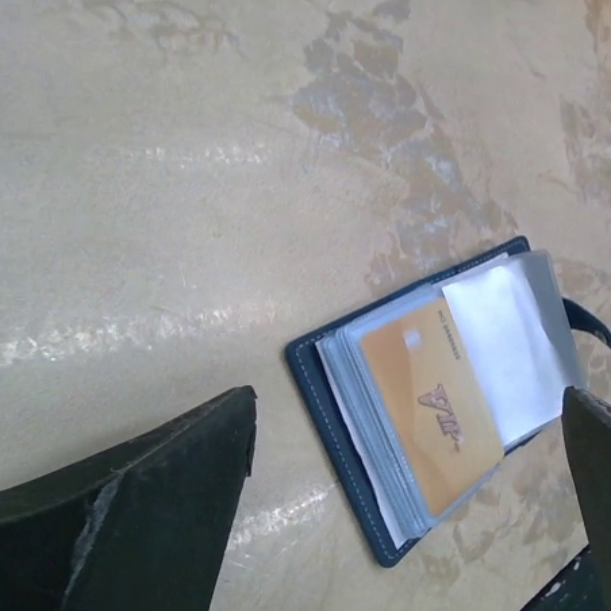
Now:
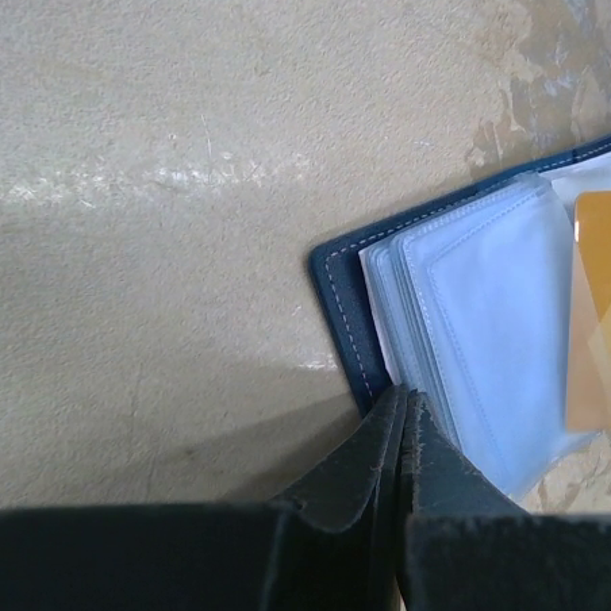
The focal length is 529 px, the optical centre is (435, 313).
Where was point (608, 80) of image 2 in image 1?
[478, 218]
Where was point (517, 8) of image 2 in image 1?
[397, 179]
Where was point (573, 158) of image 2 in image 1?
[455, 271]
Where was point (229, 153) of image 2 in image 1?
[196, 285]
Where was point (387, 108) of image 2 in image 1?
[304, 251]
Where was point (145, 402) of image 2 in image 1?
hidden
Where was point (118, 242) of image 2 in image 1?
[124, 342]
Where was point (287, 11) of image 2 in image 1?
[234, 198]
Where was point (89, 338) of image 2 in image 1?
[103, 403]
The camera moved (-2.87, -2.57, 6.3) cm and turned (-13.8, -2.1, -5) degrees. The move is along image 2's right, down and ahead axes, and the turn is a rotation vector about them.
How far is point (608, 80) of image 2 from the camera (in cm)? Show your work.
Match in image 1: (478, 218)
Lens distortion: small
Corrected for the turn = (478, 218) rotated by (13.8, 2.1, 5) degrees = (516, 83)
Disparity in x = 516 - 608 = -92 px
Pixels from centre = 516 - 435 = 81 px
Depth = (focal length × move right - pixels from centre × move ahead) / disparity = (529 × (-2.87) - 81 × 6.3) / (-92) = (-1518.23 - 510.3) / (-92) = -2028.53 / (-92) = 22.0 cm
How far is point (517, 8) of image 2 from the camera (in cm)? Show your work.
Match in image 1: (397, 179)
Lens distortion: small
Corrected for the turn = (397, 179) rotated by (13.8, 2.1, 5) degrees = (433, 30)
Disparity in x = 433 - 517 = -84 px
Pixels from centre = 433 - 435 = -2 px
Depth = (focal length × move right - pixels from centre × move ahead) / disparity = (529 × (-2.87) - (-2) × 6.3) / (-84) = (-1518.23 - (-12.6)) / (-84) = -1505.63 / (-84) = 17.9 cm
